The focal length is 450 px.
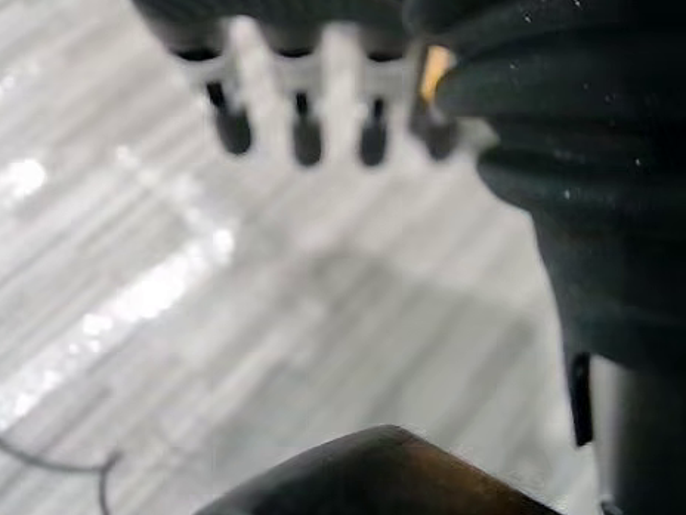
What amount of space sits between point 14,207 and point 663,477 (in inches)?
28.46

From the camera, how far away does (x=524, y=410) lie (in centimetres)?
53.9

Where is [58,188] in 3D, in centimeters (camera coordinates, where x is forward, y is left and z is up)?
(60.4, 39.6, 9.5)

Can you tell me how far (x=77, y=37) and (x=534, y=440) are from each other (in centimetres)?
86.3

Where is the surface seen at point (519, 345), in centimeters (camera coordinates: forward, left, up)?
(56.1, -21.5, -10.7)

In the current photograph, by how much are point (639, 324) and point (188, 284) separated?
21.66 inches

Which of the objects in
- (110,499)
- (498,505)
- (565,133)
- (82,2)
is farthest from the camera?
(82,2)

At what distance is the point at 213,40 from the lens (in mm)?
149

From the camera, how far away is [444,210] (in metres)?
0.612

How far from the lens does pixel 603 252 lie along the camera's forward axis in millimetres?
81

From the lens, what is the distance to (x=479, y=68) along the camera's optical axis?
7.1 centimetres

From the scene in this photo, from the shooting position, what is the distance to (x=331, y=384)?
1.773 feet

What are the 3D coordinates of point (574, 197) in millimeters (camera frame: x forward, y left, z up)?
(79, -39, 10)

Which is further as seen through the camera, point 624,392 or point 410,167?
point 410,167

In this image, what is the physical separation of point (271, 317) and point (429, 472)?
0.458 metres

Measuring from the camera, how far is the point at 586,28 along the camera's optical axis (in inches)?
2.67

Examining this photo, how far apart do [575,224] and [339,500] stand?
0.080m

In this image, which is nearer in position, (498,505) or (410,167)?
(498,505)

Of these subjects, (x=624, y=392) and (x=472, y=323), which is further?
(x=472, y=323)

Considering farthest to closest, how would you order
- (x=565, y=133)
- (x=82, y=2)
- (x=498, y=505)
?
(x=82, y=2)
(x=498, y=505)
(x=565, y=133)

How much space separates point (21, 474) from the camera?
1.626 ft

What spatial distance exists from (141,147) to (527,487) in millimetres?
653

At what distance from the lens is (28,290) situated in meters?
0.559
